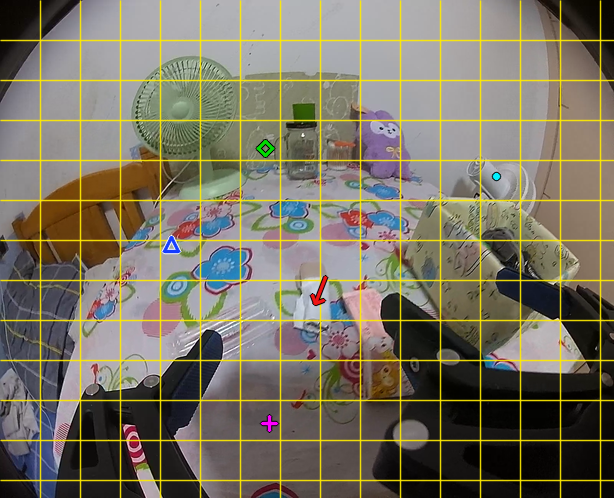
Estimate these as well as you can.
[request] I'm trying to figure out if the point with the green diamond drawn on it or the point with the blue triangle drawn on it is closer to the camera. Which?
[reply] The point with the blue triangle drawn on it
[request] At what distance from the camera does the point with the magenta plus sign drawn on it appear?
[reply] 15.2 cm
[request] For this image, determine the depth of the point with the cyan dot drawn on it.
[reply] 55.9 cm
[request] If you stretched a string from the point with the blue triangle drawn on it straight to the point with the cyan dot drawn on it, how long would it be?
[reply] 91.6 cm
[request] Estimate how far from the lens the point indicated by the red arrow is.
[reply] 22.1 cm
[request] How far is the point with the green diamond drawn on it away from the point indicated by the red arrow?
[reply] 53.8 cm
